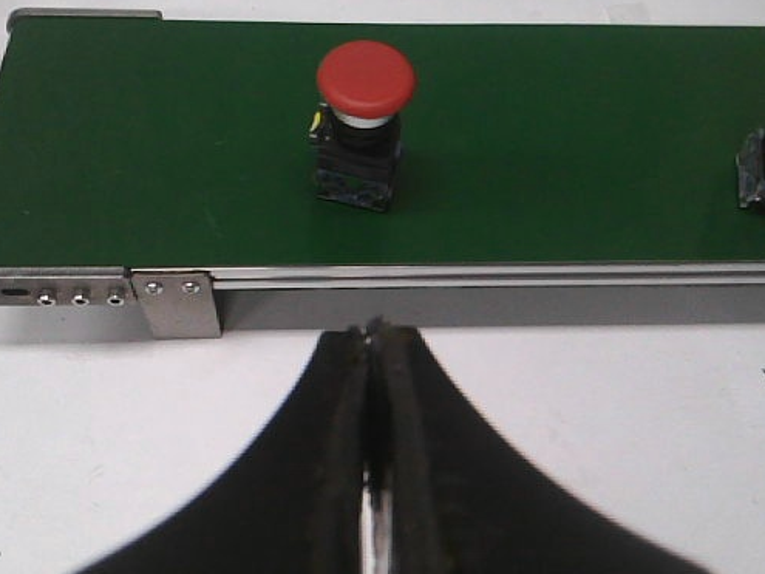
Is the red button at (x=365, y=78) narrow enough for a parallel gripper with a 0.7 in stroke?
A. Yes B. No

B

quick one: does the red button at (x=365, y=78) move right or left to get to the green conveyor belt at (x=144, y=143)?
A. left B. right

A

